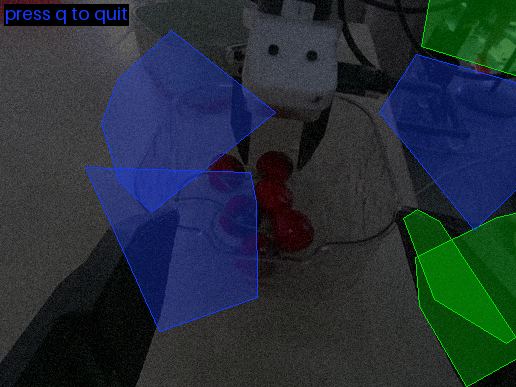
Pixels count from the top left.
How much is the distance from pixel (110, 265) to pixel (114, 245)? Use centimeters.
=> 0.7 centimeters
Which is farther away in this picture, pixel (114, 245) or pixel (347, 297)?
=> pixel (347, 297)
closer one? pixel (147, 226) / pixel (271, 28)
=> pixel (147, 226)
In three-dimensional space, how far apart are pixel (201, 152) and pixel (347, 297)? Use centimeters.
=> 17.6 centimeters
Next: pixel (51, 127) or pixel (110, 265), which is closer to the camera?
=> pixel (110, 265)
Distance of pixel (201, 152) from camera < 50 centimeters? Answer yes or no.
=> yes
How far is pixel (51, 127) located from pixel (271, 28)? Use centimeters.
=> 27.1 centimeters
